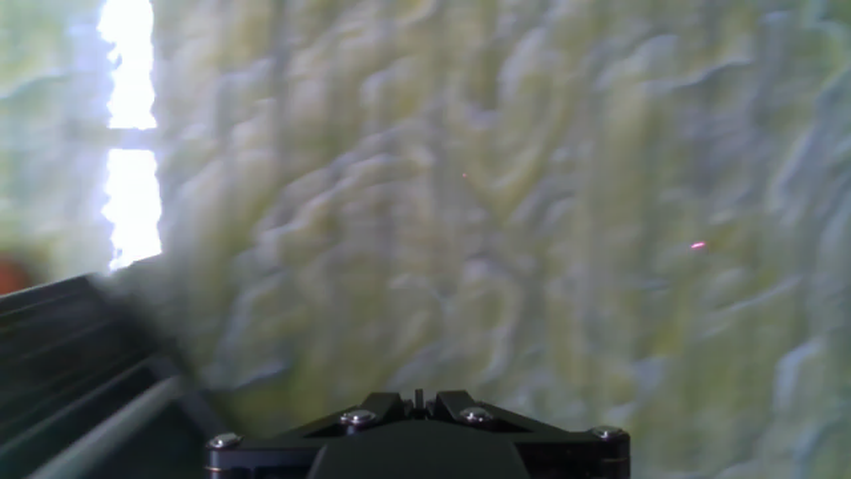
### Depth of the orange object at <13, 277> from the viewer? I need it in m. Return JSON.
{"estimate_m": 0.446}

